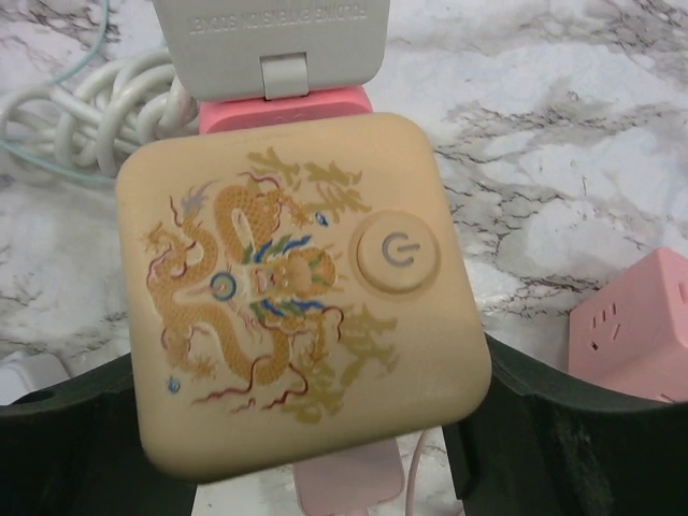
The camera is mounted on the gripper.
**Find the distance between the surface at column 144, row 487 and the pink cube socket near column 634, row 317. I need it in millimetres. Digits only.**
190

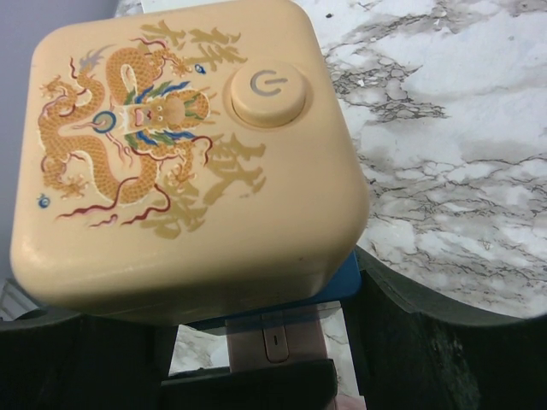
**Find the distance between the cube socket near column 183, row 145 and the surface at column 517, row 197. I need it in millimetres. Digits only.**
299

